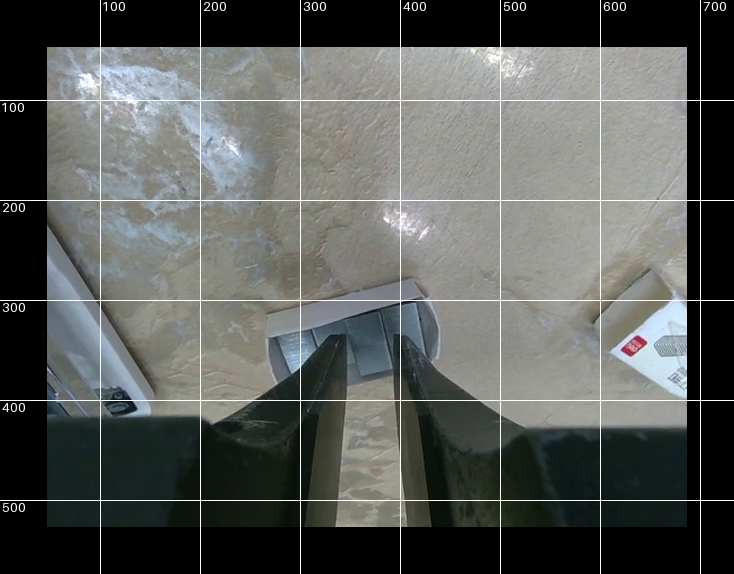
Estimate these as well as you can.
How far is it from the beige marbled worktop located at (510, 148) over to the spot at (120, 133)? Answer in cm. 11.2 cm.
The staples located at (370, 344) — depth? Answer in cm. 15.3 cm.
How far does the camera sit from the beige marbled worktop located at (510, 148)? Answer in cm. 13.7 cm.
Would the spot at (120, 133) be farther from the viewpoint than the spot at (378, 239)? No.
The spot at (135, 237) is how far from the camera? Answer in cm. 13.7 cm.
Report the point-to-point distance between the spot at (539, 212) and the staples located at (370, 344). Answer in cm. 7.3 cm.
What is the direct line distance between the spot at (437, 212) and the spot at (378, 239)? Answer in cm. 2.1 cm.
